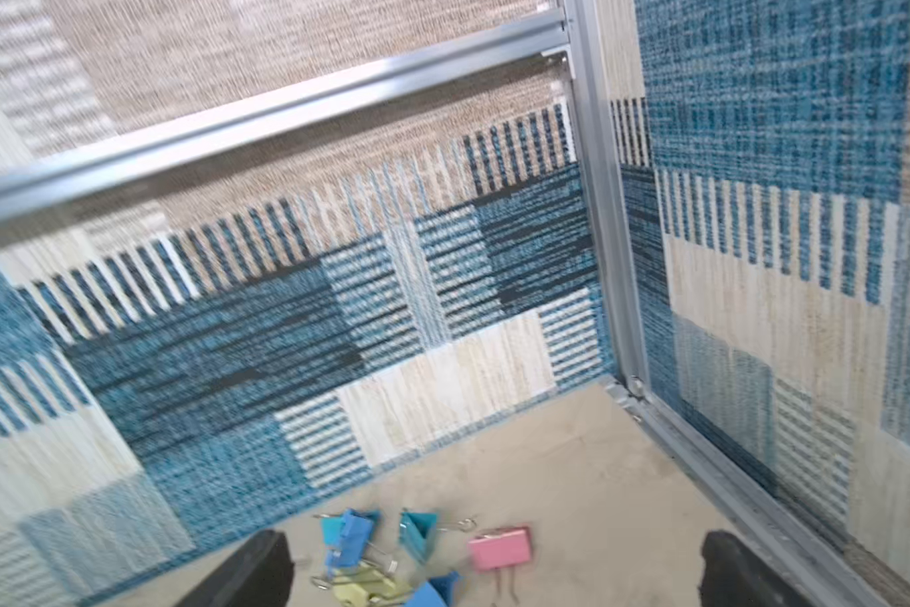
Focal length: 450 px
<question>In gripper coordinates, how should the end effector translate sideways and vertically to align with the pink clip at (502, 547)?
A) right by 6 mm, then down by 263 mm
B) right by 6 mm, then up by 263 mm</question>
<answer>A</answer>
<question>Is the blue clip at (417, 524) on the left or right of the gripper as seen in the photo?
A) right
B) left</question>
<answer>B</answer>
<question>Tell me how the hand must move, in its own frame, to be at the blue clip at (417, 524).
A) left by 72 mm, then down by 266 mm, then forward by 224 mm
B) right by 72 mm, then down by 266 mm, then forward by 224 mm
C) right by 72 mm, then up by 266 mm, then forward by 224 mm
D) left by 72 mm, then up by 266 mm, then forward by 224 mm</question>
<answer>A</answer>
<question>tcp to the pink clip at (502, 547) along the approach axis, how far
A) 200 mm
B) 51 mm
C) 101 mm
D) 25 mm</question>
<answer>A</answer>
